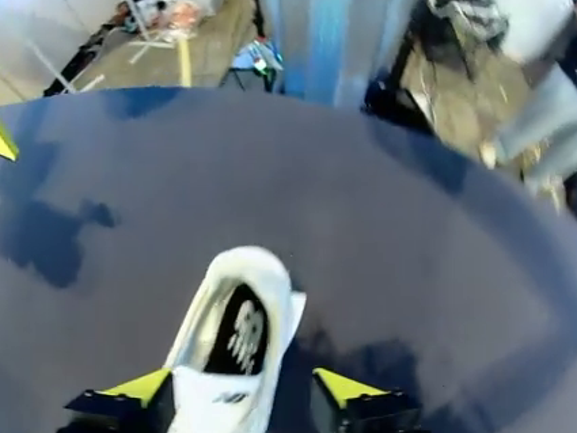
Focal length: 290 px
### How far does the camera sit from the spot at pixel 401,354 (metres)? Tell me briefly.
Close to 0.259 m.

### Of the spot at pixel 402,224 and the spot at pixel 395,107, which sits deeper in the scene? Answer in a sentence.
It's the spot at pixel 395,107.

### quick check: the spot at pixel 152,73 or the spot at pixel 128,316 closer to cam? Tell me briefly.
Closer: the spot at pixel 128,316

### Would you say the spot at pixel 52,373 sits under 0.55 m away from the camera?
yes

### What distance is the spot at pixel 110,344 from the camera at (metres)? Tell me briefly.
Estimated at 0.251 m.

